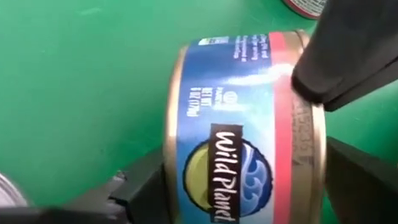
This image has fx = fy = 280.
Depth to pixel (302, 166), please.
a: 1.5 inches b: 3.0 inches c: 11.4 inches d: 5.8 inches
b
Identify the one closer to the camera: pixel (61, 170) or pixel (307, 118).
a: pixel (61, 170) b: pixel (307, 118)
b
What's the distance from my viewpoint to the blue-labelled tin at (242, 144)?
a: 7.7 inches b: 4.9 inches c: 3.1 inches d: 1.9 inches
c
From where this photo was taken, how far away is pixel (328, 144)?
a: 2.7 inches b: 3.8 inches
b
Of the two, pixel (190, 138) and pixel (257, 23), which one is farther back?
a: pixel (190, 138) b: pixel (257, 23)
b
Tell me the distance between the blue-labelled tin at (242, 144) and pixel (61, 170).
a: 7.5 inches b: 14.4 inches c: 27.7 inches d: 3.9 inches
d
